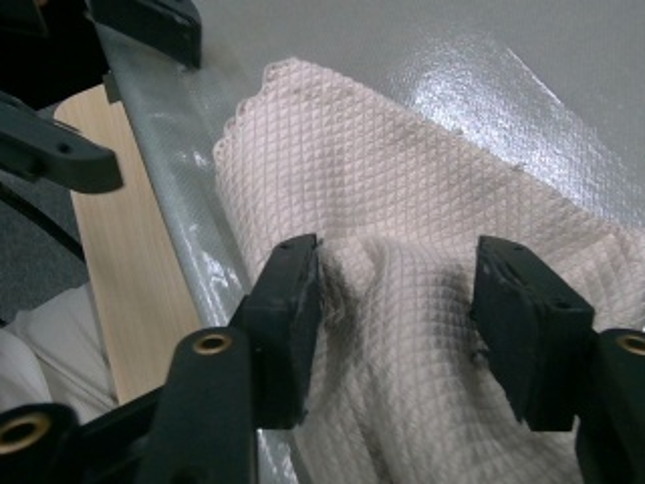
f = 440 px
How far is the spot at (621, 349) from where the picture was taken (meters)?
The spot at (621, 349) sits about 0.064 m away.
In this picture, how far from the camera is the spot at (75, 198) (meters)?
0.397 m.
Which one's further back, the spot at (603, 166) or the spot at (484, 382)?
Looks like the spot at (603, 166).
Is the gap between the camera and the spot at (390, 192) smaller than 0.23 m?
Yes.
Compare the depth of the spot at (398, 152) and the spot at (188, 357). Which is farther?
That's the spot at (398, 152).
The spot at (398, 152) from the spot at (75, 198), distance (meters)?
0.338 m
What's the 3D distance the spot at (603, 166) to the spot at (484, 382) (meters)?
About 0.108 m.
